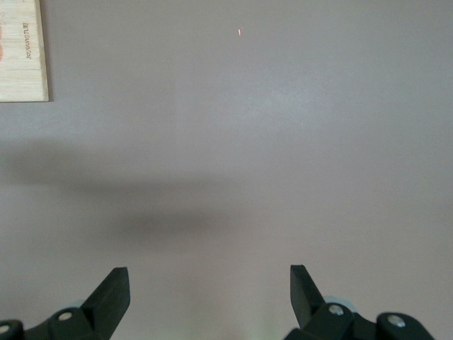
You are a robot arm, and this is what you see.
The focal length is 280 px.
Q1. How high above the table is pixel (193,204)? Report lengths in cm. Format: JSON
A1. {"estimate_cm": 0.0}

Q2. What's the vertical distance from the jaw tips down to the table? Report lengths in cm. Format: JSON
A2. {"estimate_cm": 44.5}

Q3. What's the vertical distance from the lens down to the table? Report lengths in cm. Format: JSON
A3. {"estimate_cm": 59.9}

